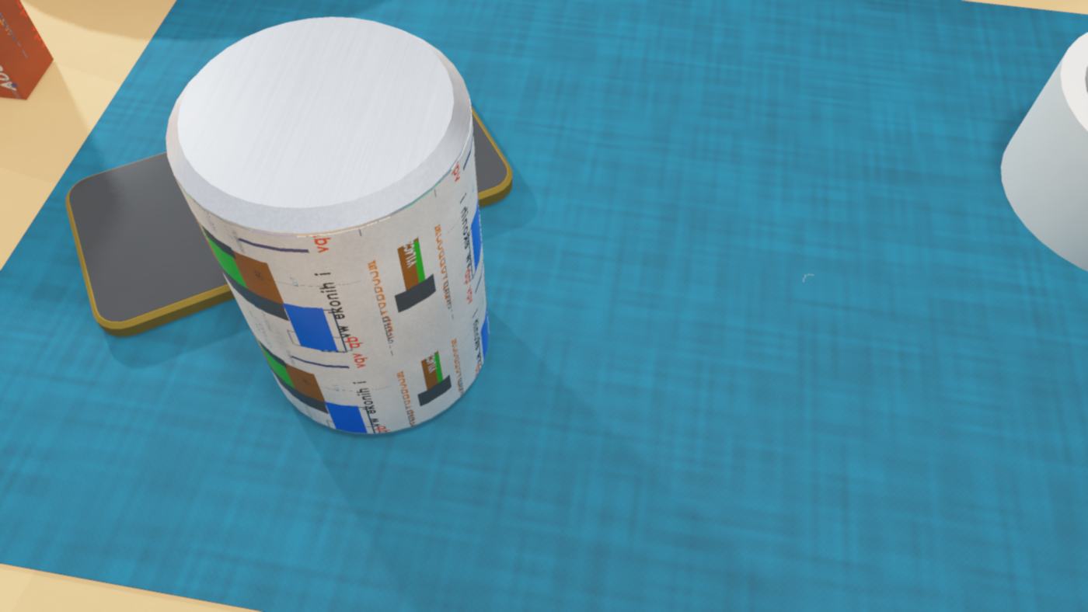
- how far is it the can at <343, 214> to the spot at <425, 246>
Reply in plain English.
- Straight-line distance, the can at <343, 214> to the spot at <425, 246>: 2.6 cm.
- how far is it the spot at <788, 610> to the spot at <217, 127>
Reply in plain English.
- Straight-line distance, the spot at <788, 610> to the spot at <217, 127>: 20.3 cm.
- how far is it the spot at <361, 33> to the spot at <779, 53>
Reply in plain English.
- Straight-line distance, the spot at <361, 33> to the spot at <779, 53>: 22.8 cm.
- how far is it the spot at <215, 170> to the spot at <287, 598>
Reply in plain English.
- Straight-line distance, the spot at <215, 170> to the spot at <287, 598>: 12.8 cm.
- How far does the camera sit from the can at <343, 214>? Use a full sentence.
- From where the picture was taken, the can at <343, 214> is about 19.4 cm away.
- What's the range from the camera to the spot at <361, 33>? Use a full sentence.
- The z-distance from the camera to the spot at <361, 33> is 22.6 cm.
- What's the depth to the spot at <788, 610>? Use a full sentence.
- The distance between the lens and the spot at <788, 610> is 25.2 cm.
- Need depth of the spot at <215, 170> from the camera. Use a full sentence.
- The depth at the spot at <215, 170> is 19.8 cm.
